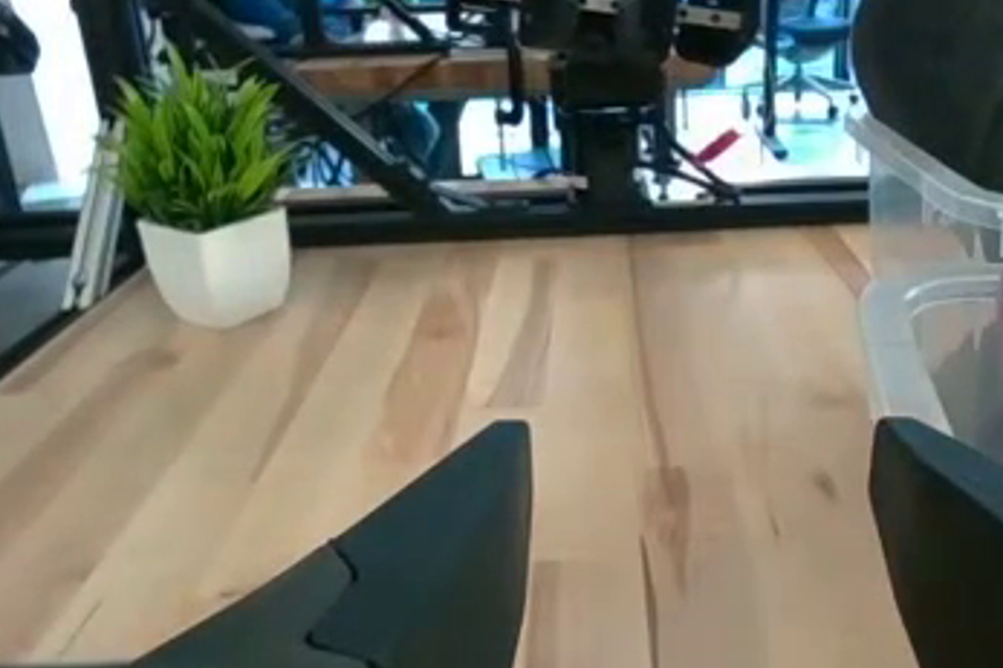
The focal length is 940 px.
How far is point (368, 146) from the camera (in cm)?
72.6
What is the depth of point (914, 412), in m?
0.187
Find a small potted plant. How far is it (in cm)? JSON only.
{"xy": [203, 160], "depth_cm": 55.5}
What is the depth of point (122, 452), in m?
0.460
